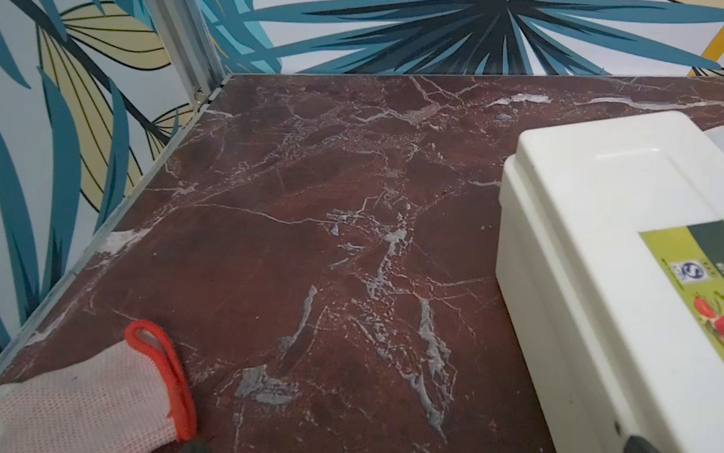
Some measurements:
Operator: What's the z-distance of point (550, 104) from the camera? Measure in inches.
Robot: 13.2 inches.
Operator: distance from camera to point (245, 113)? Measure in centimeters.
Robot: 38.9 centimeters.
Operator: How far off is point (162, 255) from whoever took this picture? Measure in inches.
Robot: 11.2 inches.
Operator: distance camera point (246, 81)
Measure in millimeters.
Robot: 427 millimeters.
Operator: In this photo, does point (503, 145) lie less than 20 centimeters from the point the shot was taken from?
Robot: No.
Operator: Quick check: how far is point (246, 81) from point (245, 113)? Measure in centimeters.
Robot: 5.6 centimeters.
